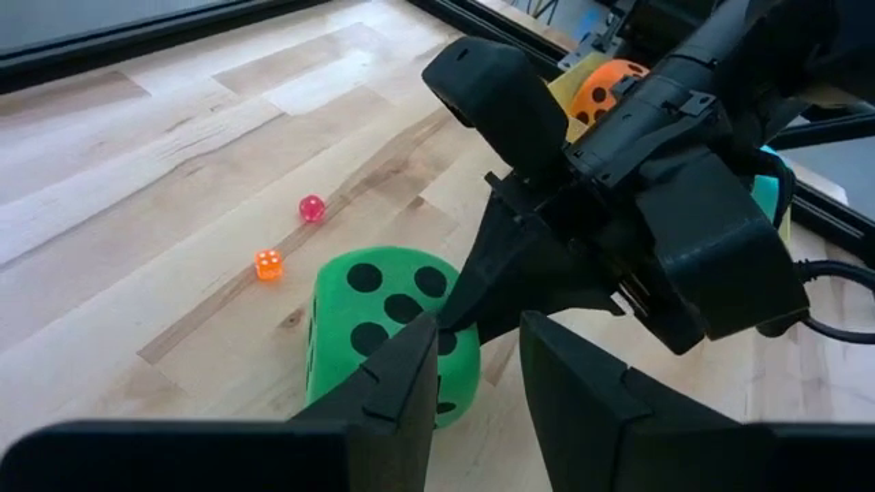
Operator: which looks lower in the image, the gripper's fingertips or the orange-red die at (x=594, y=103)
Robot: the gripper's fingertips
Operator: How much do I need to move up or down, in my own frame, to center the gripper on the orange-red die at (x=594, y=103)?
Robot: up by 4.3 centimetres
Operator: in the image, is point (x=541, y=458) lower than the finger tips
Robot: yes
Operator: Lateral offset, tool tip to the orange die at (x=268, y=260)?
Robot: left by 12.1 centimetres
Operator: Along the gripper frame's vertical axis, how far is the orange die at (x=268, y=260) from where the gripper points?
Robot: down by 4.7 centimetres
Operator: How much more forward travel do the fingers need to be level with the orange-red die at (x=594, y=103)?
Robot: 40.1 centimetres
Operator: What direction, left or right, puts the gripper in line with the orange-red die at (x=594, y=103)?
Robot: right
